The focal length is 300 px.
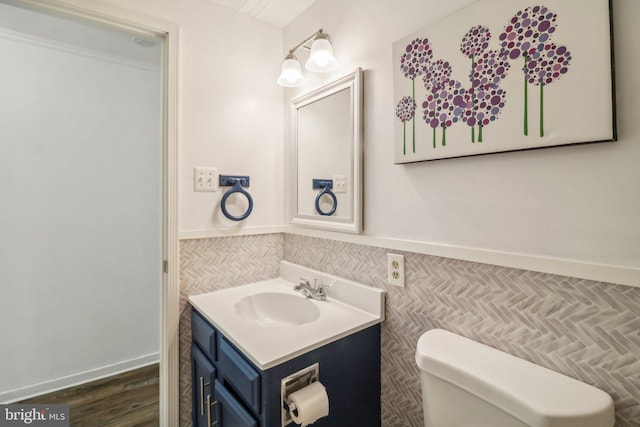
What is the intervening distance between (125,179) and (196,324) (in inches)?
55.1

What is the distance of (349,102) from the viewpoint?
1.31 meters

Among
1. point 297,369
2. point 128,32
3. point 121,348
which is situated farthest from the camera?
point 121,348

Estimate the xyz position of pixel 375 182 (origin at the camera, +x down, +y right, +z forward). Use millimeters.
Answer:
(-128, 228, 1226)

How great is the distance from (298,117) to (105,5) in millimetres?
938

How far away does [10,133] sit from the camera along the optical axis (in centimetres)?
183

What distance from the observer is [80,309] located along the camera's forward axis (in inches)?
80.7

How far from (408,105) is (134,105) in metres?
2.07

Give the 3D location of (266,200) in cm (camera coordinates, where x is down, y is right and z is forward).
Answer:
(-7, -31, 170)

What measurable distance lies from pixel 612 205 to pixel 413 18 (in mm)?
857

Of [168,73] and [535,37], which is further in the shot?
[168,73]

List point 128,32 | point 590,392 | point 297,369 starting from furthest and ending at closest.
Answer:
point 128,32
point 297,369
point 590,392

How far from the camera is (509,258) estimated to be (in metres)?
0.83

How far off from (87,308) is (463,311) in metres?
2.39

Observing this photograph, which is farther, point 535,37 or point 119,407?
point 119,407

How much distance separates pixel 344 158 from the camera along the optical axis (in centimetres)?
134

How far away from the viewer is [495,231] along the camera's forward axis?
87 centimetres

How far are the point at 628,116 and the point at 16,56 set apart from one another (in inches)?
115

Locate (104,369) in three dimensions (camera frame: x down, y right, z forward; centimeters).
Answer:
(111, -154, 212)

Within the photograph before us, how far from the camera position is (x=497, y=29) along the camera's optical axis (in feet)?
2.74

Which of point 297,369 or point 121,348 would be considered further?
point 121,348

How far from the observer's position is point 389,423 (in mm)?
1160

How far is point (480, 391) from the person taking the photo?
732 mm
